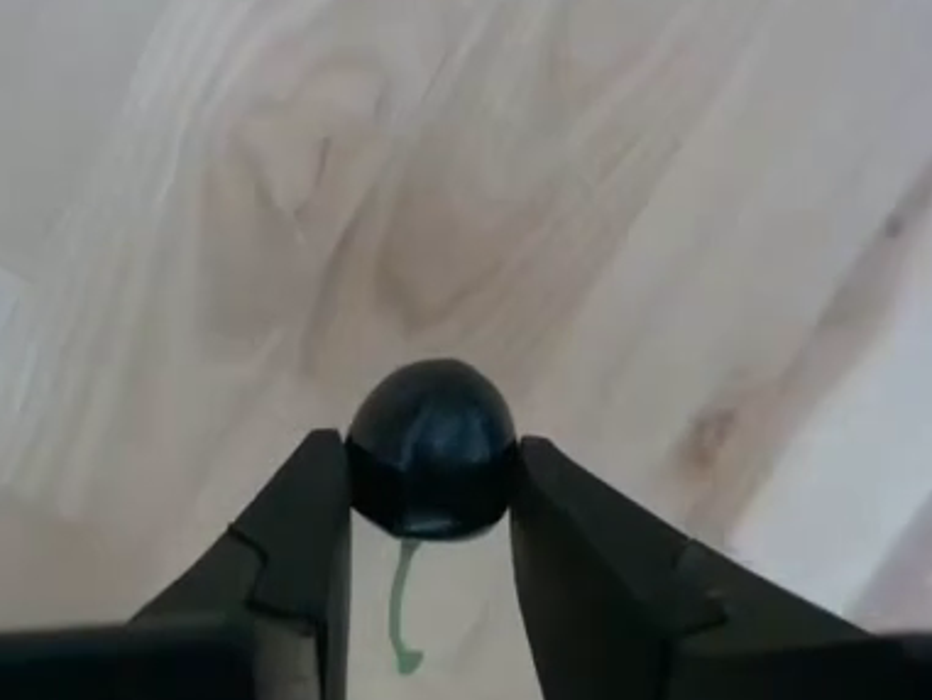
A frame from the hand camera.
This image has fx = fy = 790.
Q: Along the viewing direction, how far away is the green stem seen at x=407, y=659?
A: Around 16.3 centimeters
Q: Estimate the small dark berry seen at x=431, y=446's real width, not how big it looks in the image.
A: Around 2.0 centimeters
